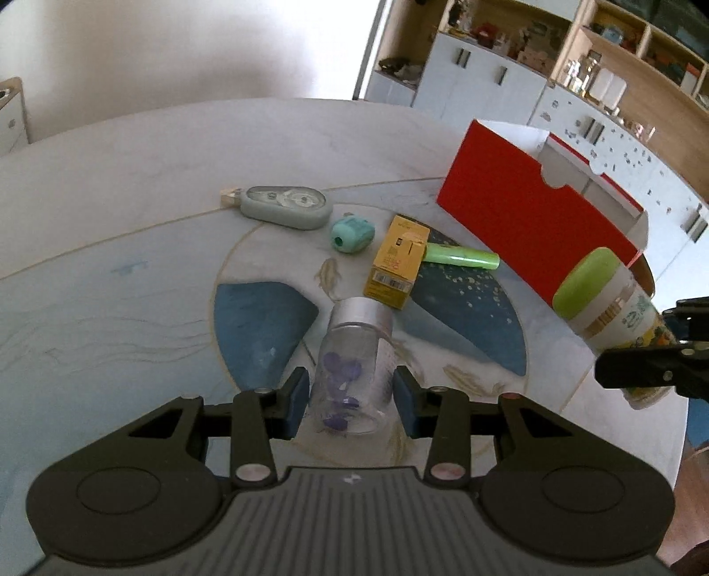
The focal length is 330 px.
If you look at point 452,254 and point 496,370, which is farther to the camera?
point 452,254

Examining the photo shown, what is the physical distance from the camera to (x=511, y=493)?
5.2 centimetres

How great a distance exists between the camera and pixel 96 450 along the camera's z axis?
5.7 cm

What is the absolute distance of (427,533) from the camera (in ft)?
0.151

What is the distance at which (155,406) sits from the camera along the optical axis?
0.161 metres

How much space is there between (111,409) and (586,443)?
21.5cm

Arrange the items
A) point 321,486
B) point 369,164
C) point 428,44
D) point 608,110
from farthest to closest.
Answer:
point 428,44 > point 608,110 > point 369,164 > point 321,486

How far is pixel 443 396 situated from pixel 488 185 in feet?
0.909

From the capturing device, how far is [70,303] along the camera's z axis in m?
0.183

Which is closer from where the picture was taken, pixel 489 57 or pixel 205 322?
pixel 205 322

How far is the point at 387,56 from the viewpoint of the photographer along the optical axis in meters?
2.372

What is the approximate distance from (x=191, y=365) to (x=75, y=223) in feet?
0.648

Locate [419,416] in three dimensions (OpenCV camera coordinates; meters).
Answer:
(0.021, 0.034, 0.097)

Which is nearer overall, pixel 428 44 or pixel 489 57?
pixel 489 57

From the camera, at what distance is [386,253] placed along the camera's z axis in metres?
0.236

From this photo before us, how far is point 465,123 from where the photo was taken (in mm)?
2012

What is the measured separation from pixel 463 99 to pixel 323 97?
1320mm

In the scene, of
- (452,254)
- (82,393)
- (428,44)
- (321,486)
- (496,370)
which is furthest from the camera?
(428,44)

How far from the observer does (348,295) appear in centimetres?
24.3

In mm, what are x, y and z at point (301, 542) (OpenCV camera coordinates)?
(-8, 39, 45)

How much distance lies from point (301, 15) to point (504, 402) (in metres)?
1.281

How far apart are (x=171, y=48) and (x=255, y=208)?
962mm

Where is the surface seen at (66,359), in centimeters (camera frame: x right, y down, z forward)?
(-18.3, 3.5, 15.9)
